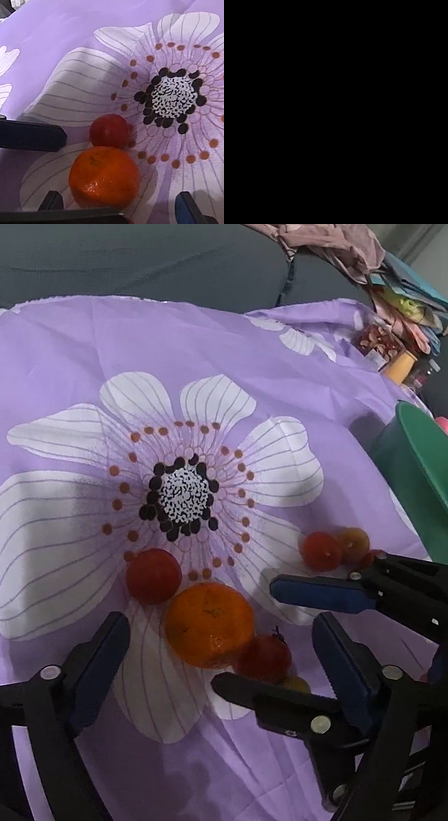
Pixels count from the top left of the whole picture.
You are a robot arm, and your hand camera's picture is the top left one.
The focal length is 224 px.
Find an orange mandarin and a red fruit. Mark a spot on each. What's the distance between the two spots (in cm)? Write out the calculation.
Orange mandarin: at (104, 176), depth ≈ 11.8 cm
Red fruit: at (109, 131), depth ≈ 14.9 cm
Gap in the image plane ≈ 2.5 cm
Depth gap = 14.9 − 11.8 = 3.1 cm
Straight-line distance = √(gap in the image plane² + depth gap²) = √(2.5² + 3.1²) = 4.0 cm
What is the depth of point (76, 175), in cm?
12.5
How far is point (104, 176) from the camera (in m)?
0.12
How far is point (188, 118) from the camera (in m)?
0.15
